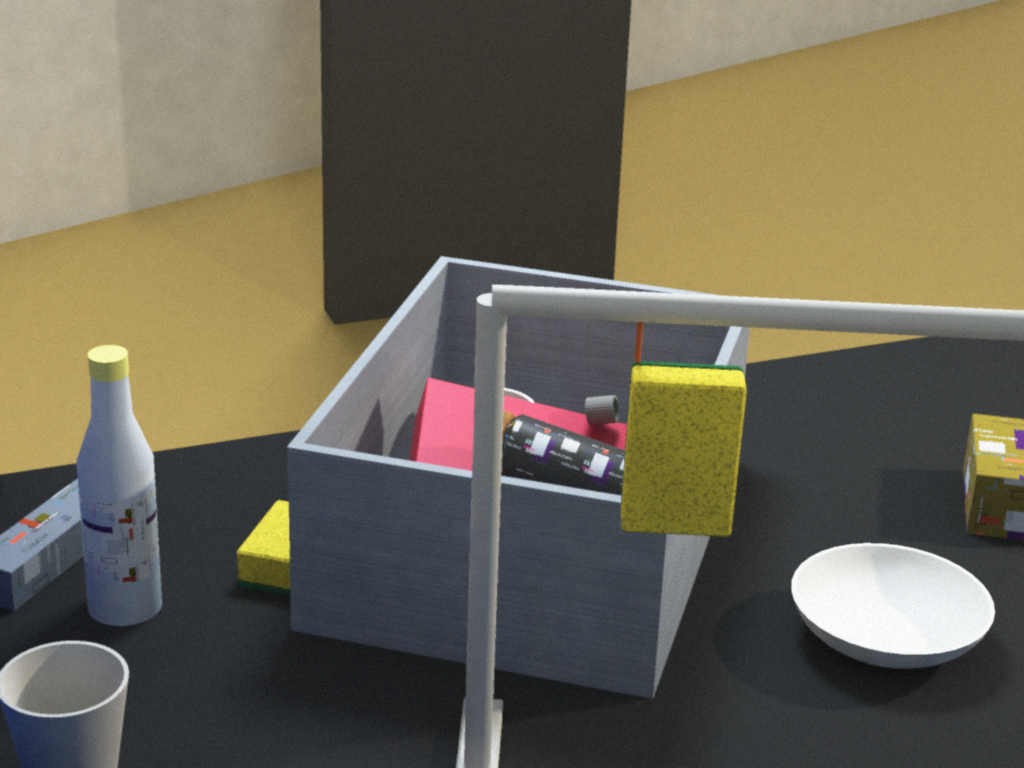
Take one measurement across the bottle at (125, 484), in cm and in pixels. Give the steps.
True span ≈ 5.9 cm
Endpoints: (78, 488), (154, 482)
Span in the image = √((154 - 78)² + (488 - 482)²) = 76 px
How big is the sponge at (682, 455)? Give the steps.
True span ≈ 11.4 cm
Endpoints: (676, 533), (690, 364)
Span in the image = √((690 - 676)² + (533 - 364)²) = 170 px
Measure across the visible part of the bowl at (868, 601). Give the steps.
True span ≈ 16.0 cm
Endpoints: (792, 586), (989, 626)
Span in the image = √((989 - 792)² + (626 - 586)²) = 201 px
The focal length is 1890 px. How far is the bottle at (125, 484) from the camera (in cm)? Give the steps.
Depth = focal length × true span / span in the image = 1890 × 5.9 / 76 = 146.7 cm
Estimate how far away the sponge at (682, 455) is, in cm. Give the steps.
Depth = focal length × true span / span in the image = 1890 × 11.4 / 170 = 126.7 cm
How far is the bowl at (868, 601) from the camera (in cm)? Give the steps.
Depth = focal length × true span / span in the image = 1890 × 16.0 / 201 = 150.4 cm
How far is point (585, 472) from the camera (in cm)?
151.0
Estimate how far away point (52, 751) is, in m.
1.302
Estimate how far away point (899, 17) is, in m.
5.900
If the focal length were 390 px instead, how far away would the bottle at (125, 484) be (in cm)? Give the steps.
Depth = focal length × true span / span in the image = 390 × 5.9 / 76 = 30.3 cm
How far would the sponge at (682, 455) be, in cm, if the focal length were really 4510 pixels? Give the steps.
Depth = focal length × true span / span in the image = 4510 × 11.4 / 170 = 302.4 cm
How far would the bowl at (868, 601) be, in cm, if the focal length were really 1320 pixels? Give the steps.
Depth = focal length × true span / span in the image = 1320 × 16.0 / 201 = 105.1 cm
